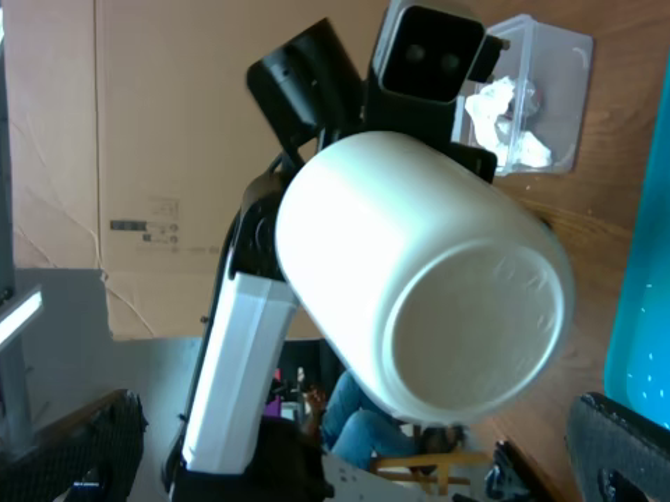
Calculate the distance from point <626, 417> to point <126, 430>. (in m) 0.093
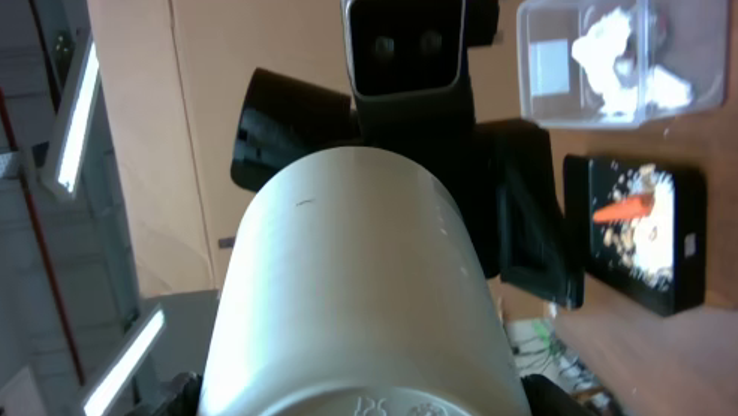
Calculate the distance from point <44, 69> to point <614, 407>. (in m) 3.857
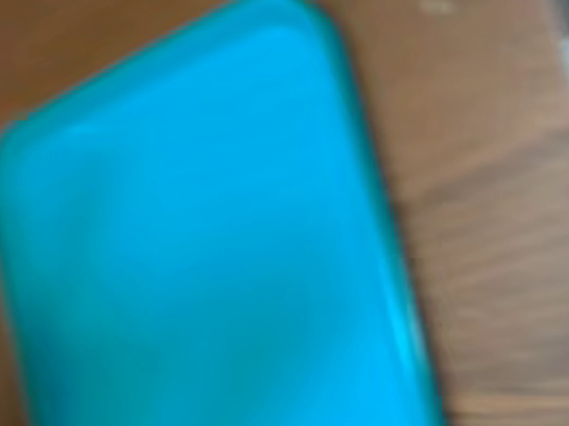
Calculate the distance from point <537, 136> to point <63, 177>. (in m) 0.317
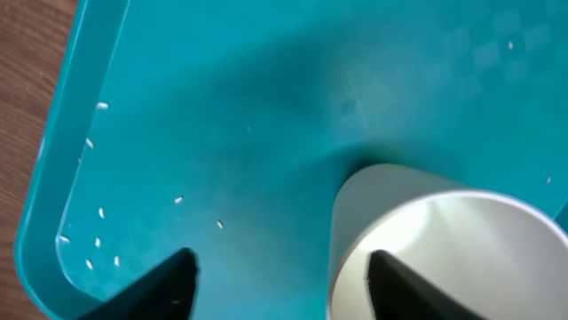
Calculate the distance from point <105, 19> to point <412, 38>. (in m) 0.168
